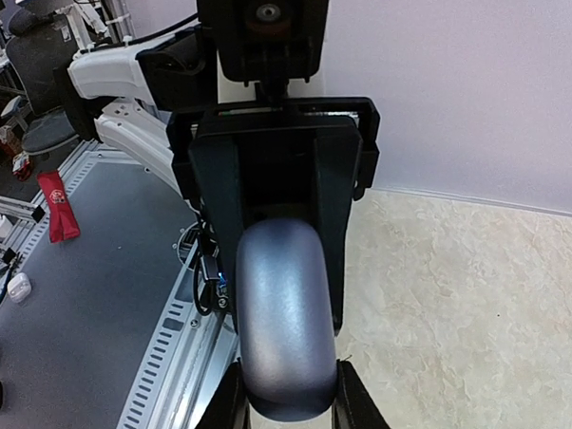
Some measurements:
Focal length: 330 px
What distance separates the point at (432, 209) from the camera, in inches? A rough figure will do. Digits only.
19
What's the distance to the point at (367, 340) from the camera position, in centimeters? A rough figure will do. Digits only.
37
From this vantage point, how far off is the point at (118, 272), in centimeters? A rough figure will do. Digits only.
45
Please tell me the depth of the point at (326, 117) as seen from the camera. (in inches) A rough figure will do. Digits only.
5
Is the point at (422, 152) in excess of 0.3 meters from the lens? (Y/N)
Y
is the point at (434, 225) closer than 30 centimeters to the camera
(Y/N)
N
